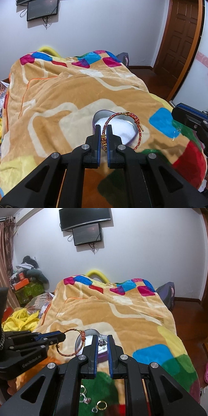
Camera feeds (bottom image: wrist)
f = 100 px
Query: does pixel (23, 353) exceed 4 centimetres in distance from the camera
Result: yes
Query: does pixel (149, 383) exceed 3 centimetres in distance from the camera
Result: yes
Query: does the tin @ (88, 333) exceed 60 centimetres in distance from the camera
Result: no
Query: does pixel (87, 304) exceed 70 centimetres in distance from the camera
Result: no
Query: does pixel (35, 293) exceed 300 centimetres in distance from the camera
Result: no
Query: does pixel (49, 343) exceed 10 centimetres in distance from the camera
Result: yes
